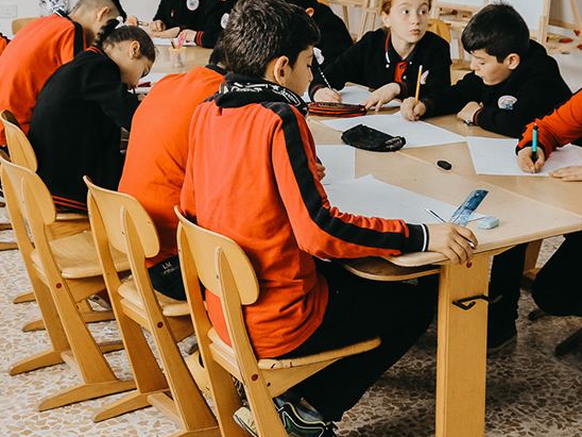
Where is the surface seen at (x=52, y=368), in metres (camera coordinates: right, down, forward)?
(-0.80, 0.50, 3.09)

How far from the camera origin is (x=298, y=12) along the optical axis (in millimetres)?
2125

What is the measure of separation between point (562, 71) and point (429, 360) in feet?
11.5

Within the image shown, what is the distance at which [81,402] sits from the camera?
9.42ft

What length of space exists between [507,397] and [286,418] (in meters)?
0.84

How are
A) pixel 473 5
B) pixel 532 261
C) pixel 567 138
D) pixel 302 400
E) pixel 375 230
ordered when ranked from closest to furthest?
pixel 375 230, pixel 302 400, pixel 567 138, pixel 532 261, pixel 473 5

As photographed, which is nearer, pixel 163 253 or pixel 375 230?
pixel 375 230

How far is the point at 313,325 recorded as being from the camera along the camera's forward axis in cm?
215

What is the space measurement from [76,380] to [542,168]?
1.64 m

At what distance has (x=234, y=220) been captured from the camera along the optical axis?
6.76ft

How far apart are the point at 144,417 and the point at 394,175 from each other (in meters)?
1.06

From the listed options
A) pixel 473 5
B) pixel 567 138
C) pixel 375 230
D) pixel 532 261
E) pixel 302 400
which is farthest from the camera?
pixel 473 5

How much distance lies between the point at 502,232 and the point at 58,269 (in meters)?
1.39

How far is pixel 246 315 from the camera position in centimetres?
209

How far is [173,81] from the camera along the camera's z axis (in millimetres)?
2648

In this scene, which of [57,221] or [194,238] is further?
[57,221]

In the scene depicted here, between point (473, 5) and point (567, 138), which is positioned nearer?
point (567, 138)

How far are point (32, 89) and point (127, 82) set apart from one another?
58cm

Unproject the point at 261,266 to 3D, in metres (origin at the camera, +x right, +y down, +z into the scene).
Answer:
(-0.07, 0.11, 2.08)

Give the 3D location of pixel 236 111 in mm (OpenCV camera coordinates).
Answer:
(-125, -247, 2051)

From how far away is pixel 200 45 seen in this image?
492 cm

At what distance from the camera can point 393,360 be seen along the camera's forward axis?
2337 mm

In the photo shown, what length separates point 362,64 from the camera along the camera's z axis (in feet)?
12.7
